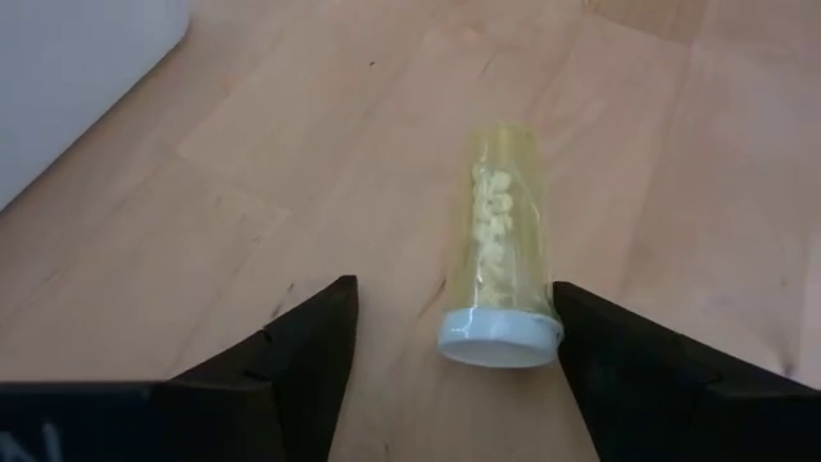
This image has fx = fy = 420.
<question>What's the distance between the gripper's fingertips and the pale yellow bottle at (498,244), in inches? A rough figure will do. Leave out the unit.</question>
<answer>1</answer>
